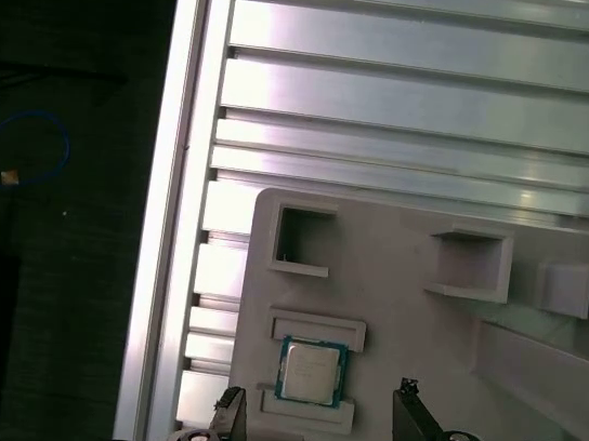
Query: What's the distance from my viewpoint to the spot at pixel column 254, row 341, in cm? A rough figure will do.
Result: 26 cm
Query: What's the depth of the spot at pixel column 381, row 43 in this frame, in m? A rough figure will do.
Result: 0.28 m
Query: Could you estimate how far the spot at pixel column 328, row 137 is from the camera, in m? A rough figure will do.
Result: 0.28 m
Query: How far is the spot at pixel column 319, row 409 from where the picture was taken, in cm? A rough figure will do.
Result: 25 cm
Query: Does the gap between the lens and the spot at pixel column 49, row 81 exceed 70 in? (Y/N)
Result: N
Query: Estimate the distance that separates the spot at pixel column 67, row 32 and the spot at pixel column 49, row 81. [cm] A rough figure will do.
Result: 14 cm
